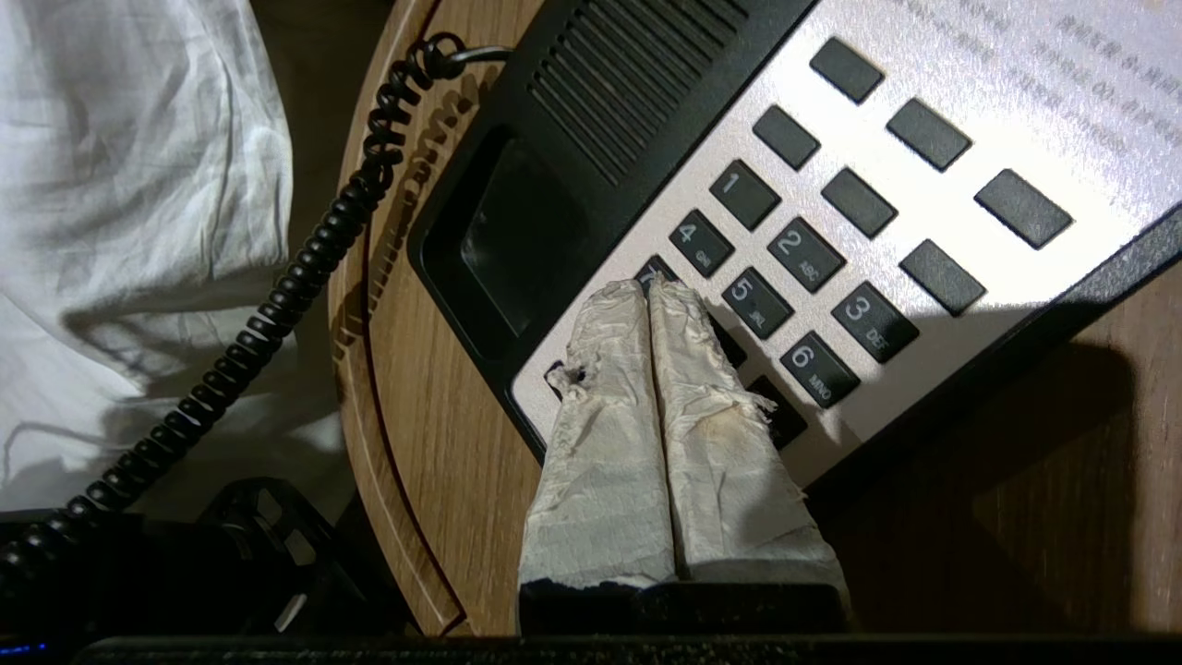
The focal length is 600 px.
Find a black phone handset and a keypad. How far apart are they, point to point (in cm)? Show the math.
Black phone handset: at (306, 273), depth: about 27.2 cm
Keypad: at (757, 303), depth: about 13.9 cm
Gap in the image plane: about 17.1 cm
Depth gap = 27.2 - 13.9 = 13.3 cm
Straight-line distance = sqrt(gap in the image plane^2 + depth gap^2) = sqrt(17.1^2 + 13.3^2) = 21.7 cm
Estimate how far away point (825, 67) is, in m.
0.128
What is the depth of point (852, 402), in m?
0.128
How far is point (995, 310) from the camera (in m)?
0.112
